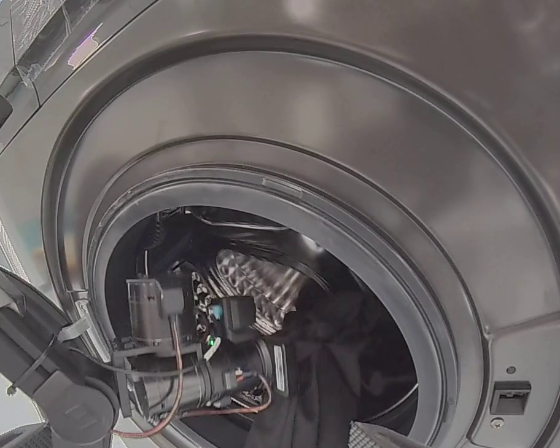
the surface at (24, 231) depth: 11.2in
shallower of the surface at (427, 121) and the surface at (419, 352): The surface at (427, 121)
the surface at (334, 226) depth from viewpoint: 6.3in
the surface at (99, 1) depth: 5.7in
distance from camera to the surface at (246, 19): 5.3in
